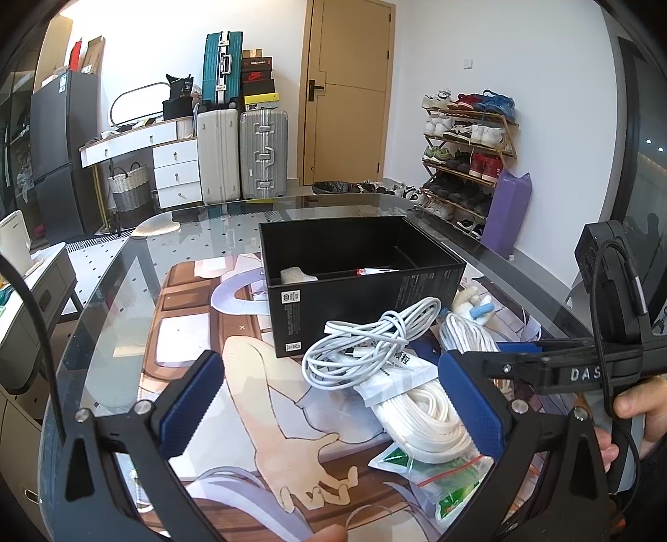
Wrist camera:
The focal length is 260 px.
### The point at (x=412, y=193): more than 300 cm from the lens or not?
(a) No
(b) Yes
a

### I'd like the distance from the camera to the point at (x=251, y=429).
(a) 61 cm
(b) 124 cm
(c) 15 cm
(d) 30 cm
c

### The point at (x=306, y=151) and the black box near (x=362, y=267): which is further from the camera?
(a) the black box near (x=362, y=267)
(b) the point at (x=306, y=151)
b

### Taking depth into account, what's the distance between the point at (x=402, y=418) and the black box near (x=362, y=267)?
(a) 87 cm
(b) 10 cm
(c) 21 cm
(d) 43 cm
c

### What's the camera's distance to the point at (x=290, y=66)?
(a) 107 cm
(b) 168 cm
b

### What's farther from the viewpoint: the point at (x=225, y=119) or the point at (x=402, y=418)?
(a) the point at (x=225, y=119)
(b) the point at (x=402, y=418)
a

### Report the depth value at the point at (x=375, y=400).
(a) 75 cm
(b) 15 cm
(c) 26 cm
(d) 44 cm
b

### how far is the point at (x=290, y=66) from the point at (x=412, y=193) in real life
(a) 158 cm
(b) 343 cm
a

